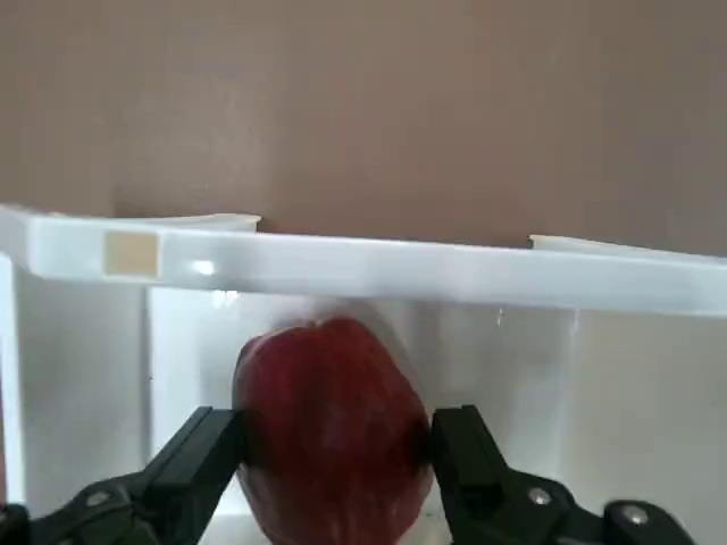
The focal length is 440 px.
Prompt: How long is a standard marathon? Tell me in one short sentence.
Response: A standard marathon is about 42.2 kilometres long.

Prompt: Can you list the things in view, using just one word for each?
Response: Apple, container, gripper

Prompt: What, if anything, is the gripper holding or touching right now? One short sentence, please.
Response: The gripper is touching a red apple on both sides.

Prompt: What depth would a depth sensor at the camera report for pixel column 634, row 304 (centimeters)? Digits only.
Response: 9

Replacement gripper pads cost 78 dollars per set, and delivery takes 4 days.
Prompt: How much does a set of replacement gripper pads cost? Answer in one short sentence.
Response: A set of replacement gripper pads costs 78 dollars.

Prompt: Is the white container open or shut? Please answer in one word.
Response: Open

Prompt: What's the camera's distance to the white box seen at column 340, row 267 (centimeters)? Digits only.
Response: 8

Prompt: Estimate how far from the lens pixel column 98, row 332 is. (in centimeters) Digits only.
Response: 16

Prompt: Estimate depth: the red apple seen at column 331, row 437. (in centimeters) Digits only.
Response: 12

